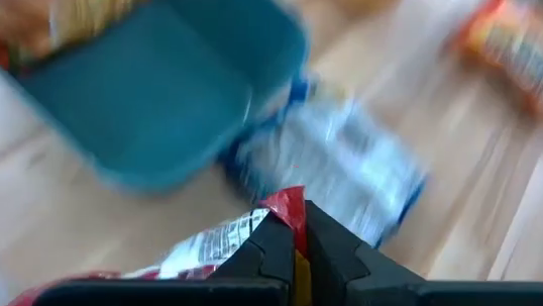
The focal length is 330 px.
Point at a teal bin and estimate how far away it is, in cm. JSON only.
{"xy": [152, 94], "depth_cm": 23.6}
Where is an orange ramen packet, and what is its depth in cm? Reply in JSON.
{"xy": [519, 35], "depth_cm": 31.8}
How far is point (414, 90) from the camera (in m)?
0.31
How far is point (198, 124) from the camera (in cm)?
23.8
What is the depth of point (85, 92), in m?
0.22
